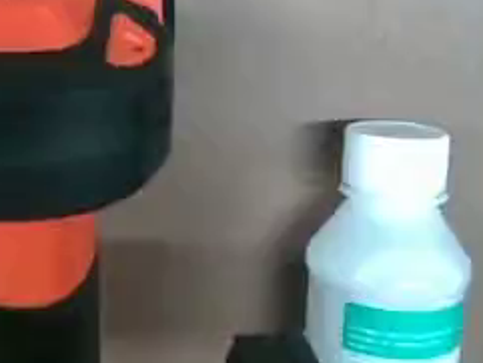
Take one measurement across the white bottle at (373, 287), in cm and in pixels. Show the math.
Real size ≈ 4.3 cm
Endpoints: (307, 282), (466, 296)
Size in pixels = √((466 − 307)² + (296 − 282)²) = 160 px
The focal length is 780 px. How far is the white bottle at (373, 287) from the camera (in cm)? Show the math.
Distance = focal length × real size ÷ size in pixels = 780 × 4.3 ÷ 160 = 21.0 cm
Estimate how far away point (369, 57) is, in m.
0.236
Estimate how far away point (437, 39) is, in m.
0.235
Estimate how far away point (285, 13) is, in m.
0.234
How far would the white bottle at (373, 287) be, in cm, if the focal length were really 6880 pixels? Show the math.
Distance = focal length × real size ÷ size in pixels = 6880 × 4.3 ÷ 160 = 184.9 cm
